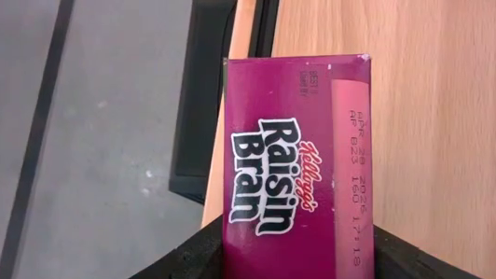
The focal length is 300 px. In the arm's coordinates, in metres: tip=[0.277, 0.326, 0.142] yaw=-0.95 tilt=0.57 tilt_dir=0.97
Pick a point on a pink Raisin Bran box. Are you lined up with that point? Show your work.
Pink Raisin Bran box: pixel (297, 177)
Where the gripper would land: (288, 223)
Offset right in the image ≈ 0.008 m
Offset up in the image ≈ 0.011 m
Image right, in the arm's axes = (cos(yaw), sin(yaw)) = (cos(-0.95), sin(-0.95)) = (0.582, -0.813)
Image up, in the arm's axes = (-sin(yaw), cos(yaw)) = (0.813, 0.582)
Move = offset right × image right + offset up × image up = 0.008 × (0.582, -0.813) + 0.011 × (0.813, 0.582) = (0.014, 0.000) m
Goal = tip + move = (0.277, 0.326) + (0.014, 0.000) = (0.291, 0.326) m
Length of the move = √(0.014² + 0.000²) = 0.014 m
Lined up (within 0.02 m)? 0.014 < 0.02, so yes
